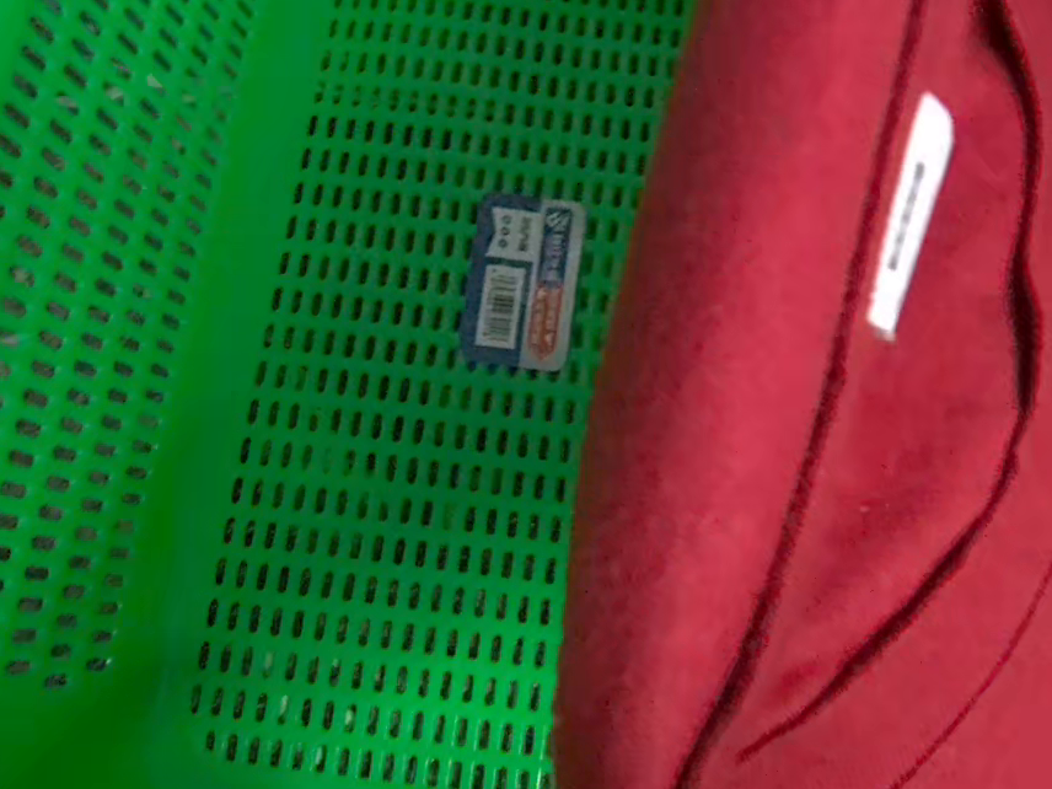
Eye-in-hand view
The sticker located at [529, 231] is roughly 3.5 centimeters across.
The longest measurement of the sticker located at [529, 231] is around 5.2 centimeters.
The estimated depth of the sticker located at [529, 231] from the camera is 26.6 centimeters.
